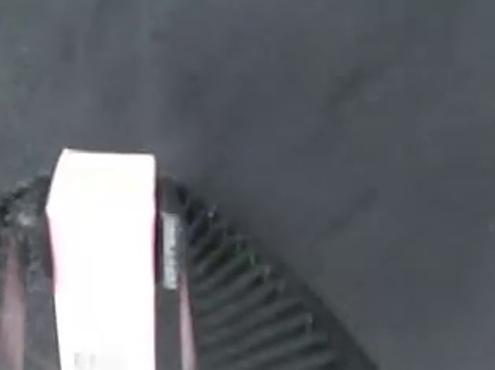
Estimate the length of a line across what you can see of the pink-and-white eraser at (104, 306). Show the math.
True size ~ 1.7 cm
Opposite edges: (56, 306), (154, 306)
Size in the image = 154 - 56 = 98 px
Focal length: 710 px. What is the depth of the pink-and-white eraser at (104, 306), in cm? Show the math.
Depth = focal length * true size / size in the image = 710 * 1.7 / 98 = 12.3 cm
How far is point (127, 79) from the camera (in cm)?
14.9
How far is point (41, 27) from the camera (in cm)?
14.4
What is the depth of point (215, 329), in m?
0.097
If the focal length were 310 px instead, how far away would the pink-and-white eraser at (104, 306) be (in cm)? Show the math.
Depth = focal length * true size / size in the image = 310 * 1.7 / 98 = 5.4 cm
